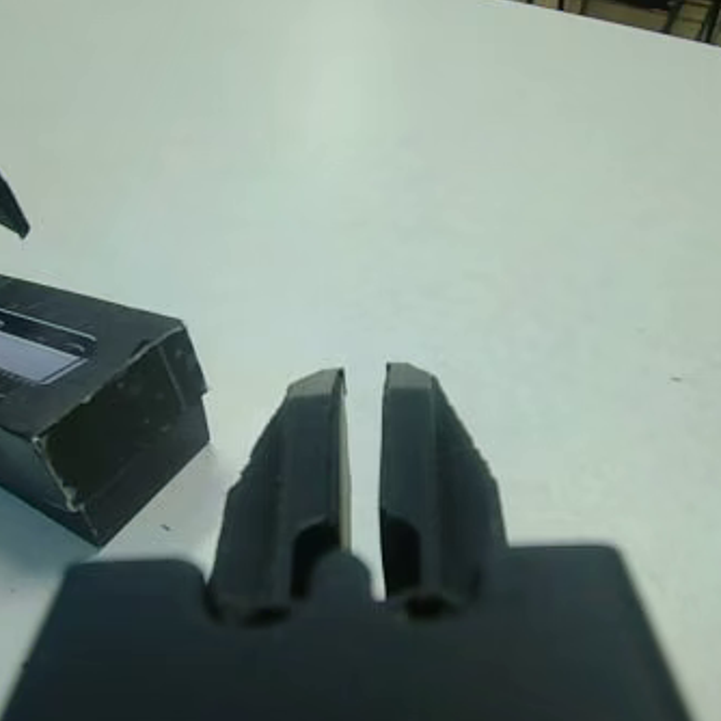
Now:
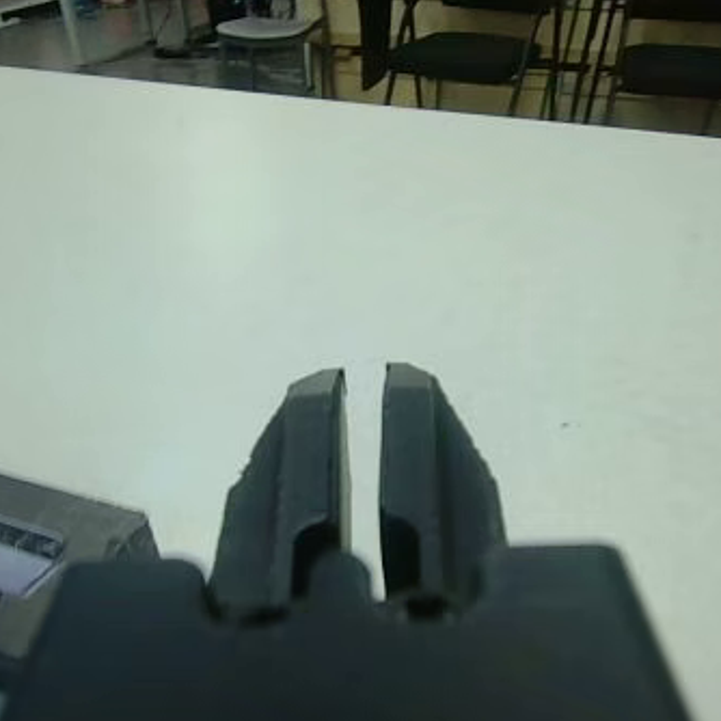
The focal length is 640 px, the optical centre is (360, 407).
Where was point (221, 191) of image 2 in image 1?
[338, 75]
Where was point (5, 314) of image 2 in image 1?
[104, 170]
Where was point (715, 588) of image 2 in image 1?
out of view
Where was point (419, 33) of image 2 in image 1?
out of view
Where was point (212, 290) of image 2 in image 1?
[314, 177]
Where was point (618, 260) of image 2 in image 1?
out of view
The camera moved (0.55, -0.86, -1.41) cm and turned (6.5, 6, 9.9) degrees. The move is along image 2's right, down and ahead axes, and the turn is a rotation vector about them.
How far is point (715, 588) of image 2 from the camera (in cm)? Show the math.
Same point in image 1: out of view, so can't triangulate
Depth by eye ≈ 21.4 cm
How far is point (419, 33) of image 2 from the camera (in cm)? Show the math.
Same point in image 1: out of view, so can't triangulate
Depth by eye ≈ 282.6 cm
